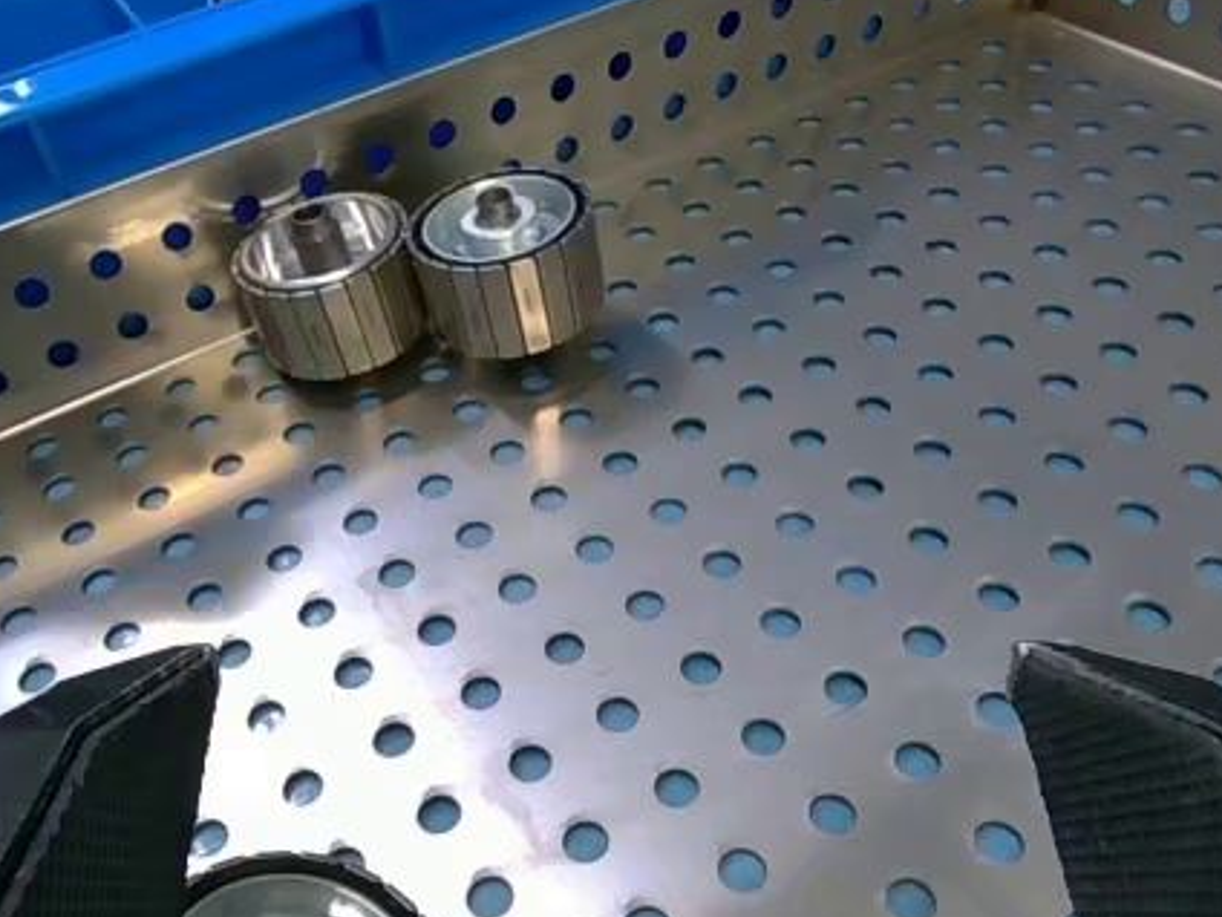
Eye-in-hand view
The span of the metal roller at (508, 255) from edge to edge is 1.4 inches.
